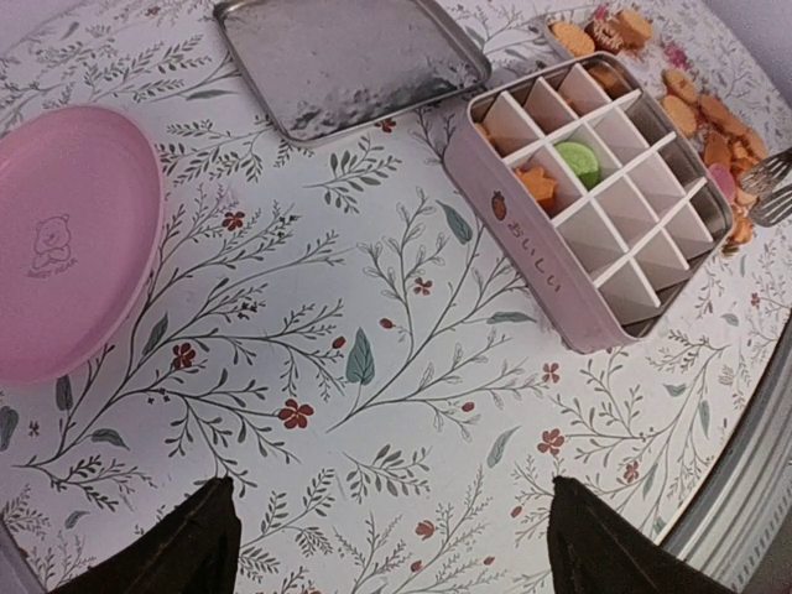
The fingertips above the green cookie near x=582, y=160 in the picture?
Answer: No.
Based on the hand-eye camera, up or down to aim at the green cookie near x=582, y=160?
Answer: In my own camera frame, to point at the green cookie near x=582, y=160 I have to go up.
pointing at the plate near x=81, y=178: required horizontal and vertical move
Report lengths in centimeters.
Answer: The horizontal and vertical correction to target the plate near x=81, y=178 is 22.1 cm to the left and 5.8 cm up.
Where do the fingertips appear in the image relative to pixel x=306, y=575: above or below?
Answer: The fingertips appear above pixel x=306, y=575 in the image.
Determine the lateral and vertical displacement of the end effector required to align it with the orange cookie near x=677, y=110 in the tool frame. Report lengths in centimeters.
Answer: To center the orange cookie near x=677, y=110 on the tool axis, the gripper moves 28.9 cm to the right and 10.9 cm up.
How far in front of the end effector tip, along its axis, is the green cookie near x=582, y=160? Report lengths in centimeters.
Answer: The approach-axis offset between the TCP and the green cookie near x=582, y=160 is 21.3 cm.
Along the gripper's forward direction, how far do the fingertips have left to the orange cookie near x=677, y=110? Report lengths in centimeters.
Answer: The forward offset of the orange cookie near x=677, y=110 from the gripper's fingertips along the gripper's pointing direction is 32.1 cm.
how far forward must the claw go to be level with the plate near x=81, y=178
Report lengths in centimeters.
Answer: The gripper's remaining advance to be level with the plate near x=81, y=178 is 18.4 cm.
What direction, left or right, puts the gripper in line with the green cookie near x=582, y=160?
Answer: To line up with the green cookie near x=582, y=160, the gripper must shift right.
